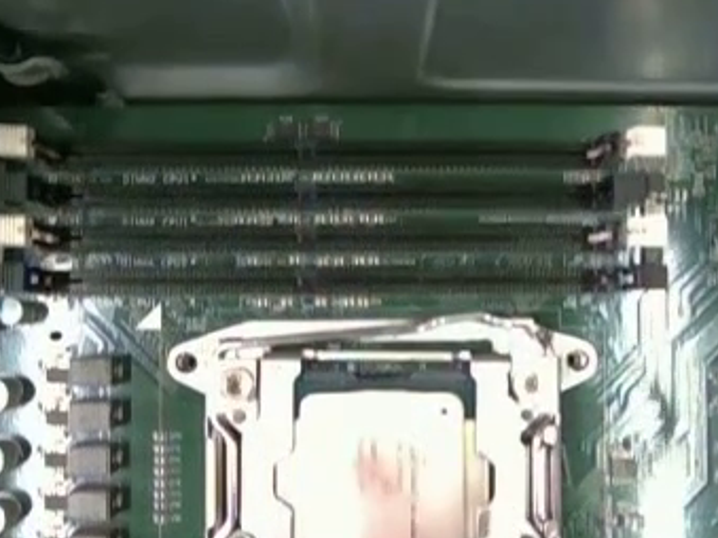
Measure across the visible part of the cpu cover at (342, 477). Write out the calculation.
Real size: about 8.3 cm
Edges: (207, 482), (560, 471)
Size in the image = sqrt((560 - 207)^2 + (482 - 471)^2) = 353 px
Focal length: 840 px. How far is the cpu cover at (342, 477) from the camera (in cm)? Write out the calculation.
Distance from the camera = focal length * real size / size in the image = 840 * 8.3 / 353 = 19.8 cm
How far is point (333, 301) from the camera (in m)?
0.202
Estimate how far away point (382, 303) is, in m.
0.202
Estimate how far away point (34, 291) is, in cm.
19.1
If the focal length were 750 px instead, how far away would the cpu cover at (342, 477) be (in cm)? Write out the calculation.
Distance from the camera = focal length * real size / size in the image = 750 * 8.3 / 353 = 17.6 cm
